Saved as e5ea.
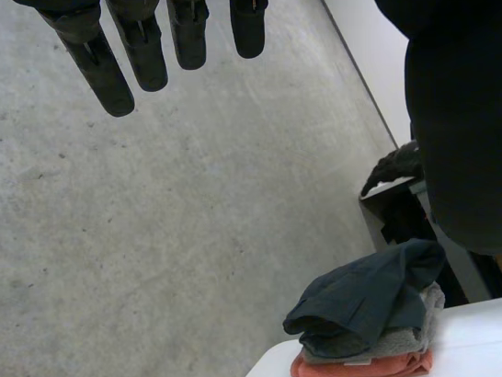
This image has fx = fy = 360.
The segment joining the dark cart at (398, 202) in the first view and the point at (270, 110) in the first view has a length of 89.1cm.
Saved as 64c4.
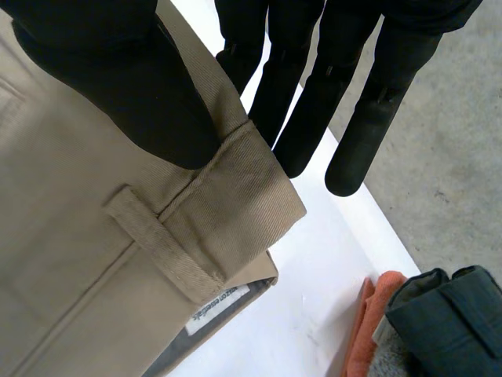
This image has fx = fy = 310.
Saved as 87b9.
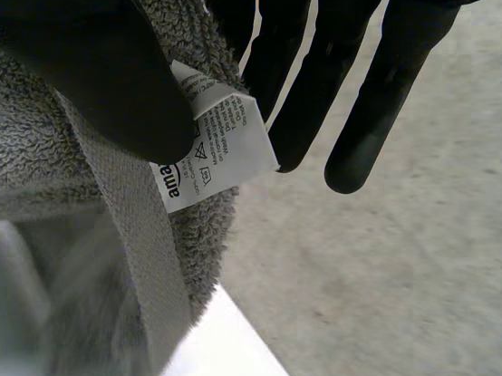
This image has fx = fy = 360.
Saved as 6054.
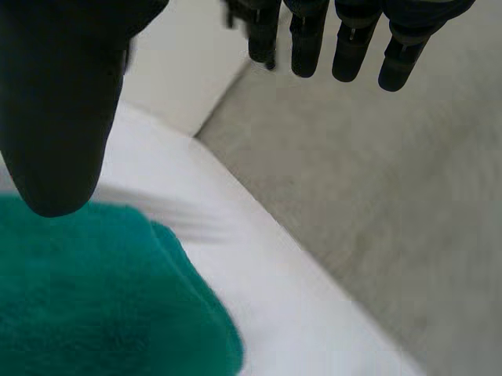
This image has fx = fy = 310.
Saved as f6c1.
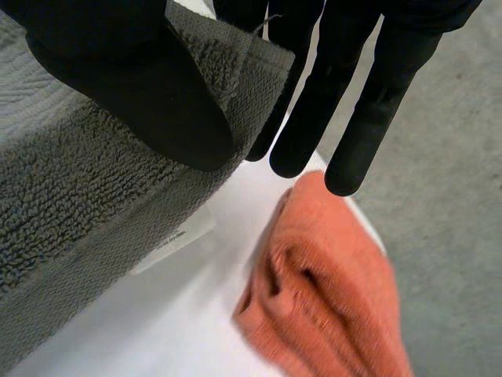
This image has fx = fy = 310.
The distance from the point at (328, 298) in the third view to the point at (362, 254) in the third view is 9.1cm.
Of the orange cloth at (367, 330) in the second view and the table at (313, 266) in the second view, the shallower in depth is the orange cloth.
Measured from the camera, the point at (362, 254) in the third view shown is 57.8cm away.
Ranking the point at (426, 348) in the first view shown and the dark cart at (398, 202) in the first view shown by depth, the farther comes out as the dark cart at (398, 202) in the first view shown.
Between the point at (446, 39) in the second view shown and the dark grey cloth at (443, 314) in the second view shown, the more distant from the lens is the point at (446, 39) in the second view shown.
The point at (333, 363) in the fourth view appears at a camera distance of 39.9cm.
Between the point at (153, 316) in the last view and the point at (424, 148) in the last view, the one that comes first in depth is the point at (153, 316) in the last view.
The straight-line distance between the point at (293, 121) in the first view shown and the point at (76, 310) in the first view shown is 113.3cm.
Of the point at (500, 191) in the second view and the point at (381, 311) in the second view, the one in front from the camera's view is the point at (381, 311) in the second view.
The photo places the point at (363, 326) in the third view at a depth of 57.6cm.
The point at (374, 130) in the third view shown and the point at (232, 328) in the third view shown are 51.1cm apart.
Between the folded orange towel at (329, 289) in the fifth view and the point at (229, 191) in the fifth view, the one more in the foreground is the folded orange towel at (329, 289) in the fifth view.
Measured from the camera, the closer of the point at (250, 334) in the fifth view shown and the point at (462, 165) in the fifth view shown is the point at (250, 334) in the fifth view shown.
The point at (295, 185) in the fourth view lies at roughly 79.3cm from the camera.
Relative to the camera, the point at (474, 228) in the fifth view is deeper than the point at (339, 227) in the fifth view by 23.8cm.
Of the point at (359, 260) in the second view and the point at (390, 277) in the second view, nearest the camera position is the point at (390, 277) in the second view.
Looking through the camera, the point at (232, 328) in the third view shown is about 57.5cm away.
